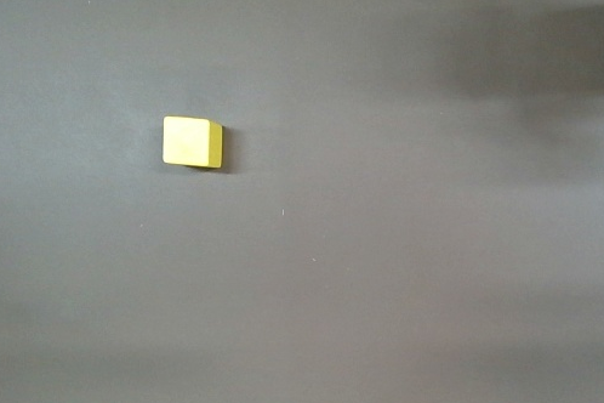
1. Is the breadth of the yellow block near (191,140) smaller than 10 cm? Answer in JSON.
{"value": true}
